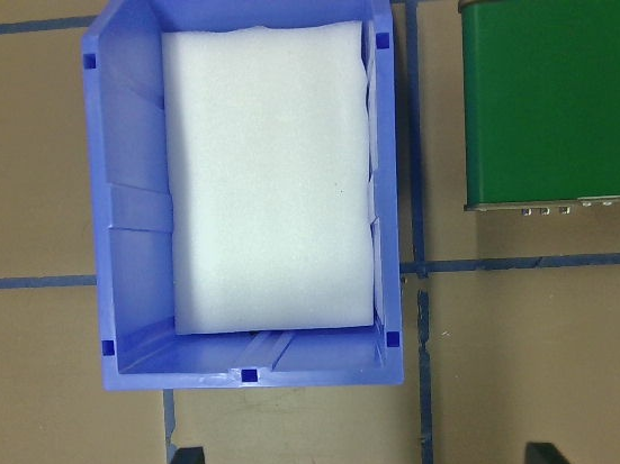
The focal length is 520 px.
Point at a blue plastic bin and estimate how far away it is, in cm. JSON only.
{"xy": [145, 356], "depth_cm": 38.9}
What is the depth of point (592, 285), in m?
0.457
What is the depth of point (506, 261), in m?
0.461
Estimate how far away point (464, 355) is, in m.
0.469
